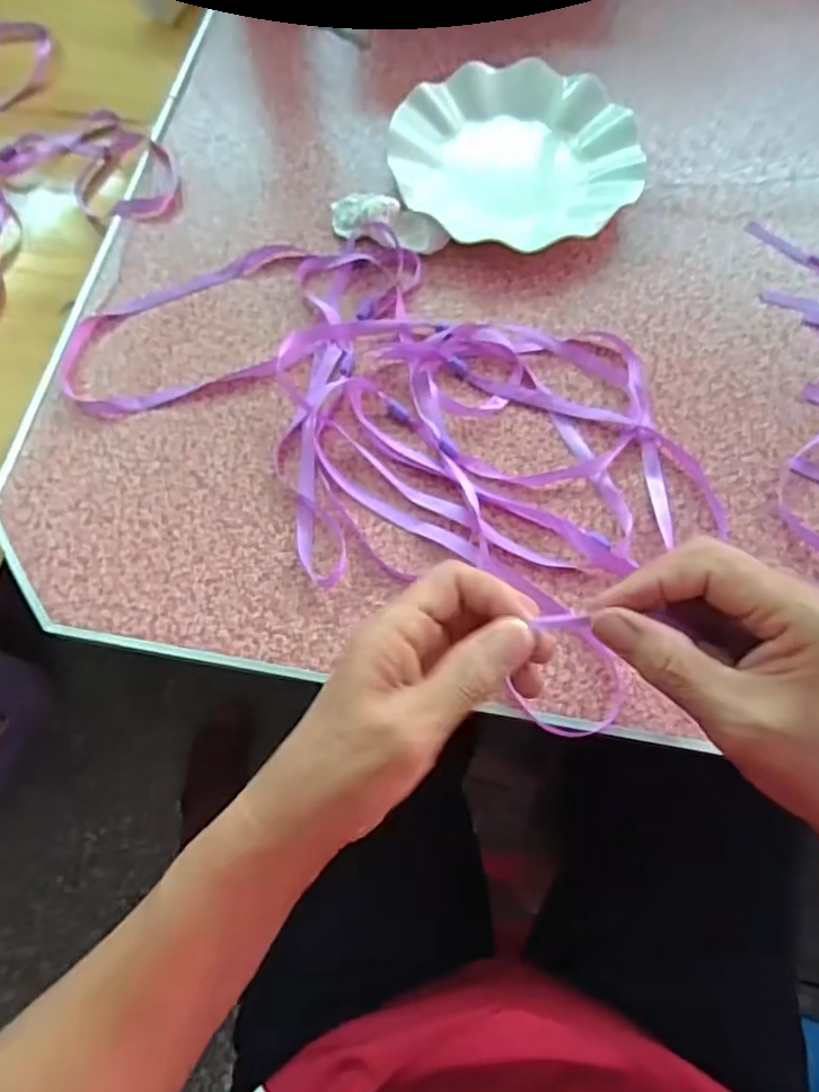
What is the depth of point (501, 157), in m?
0.478
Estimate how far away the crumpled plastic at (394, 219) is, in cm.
46.9
